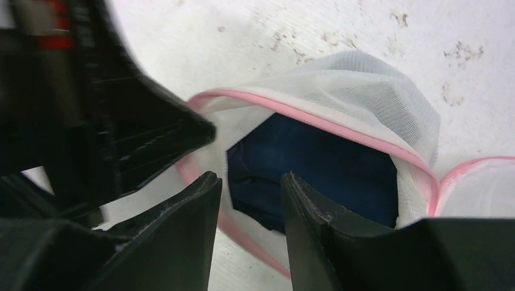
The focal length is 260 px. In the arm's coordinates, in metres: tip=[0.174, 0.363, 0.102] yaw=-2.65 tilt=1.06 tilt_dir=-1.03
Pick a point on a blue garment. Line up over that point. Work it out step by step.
Blue garment: pixel (347, 170)
Spot straight below the gripper: (257, 182)
Error right in the image ≈ 0.070 m
Error up in the image ≈ 0.010 m
Image right, in the arm's axes = (cos(yaw), sin(yaw)) = (cos(-2.65), sin(-2.65)) = (-0.882, -0.472)
Image up, in the arm's axes = (-sin(yaw), cos(yaw)) = (0.472, -0.882)
Move = error right * image right + error up * image up = 0.070 * (-0.882, -0.472) + 0.010 * (0.472, -0.882) = (-0.057, -0.042) m
New position = tip + move = (0.174, 0.363) + (-0.057, -0.042) = (0.117, 0.321) m
Distance to move = sqrt((-0.057)^2 + (-0.042)^2) = 0.071 m
Already lined up (within 0.02 m)? 0.071 >= 0.02, so no
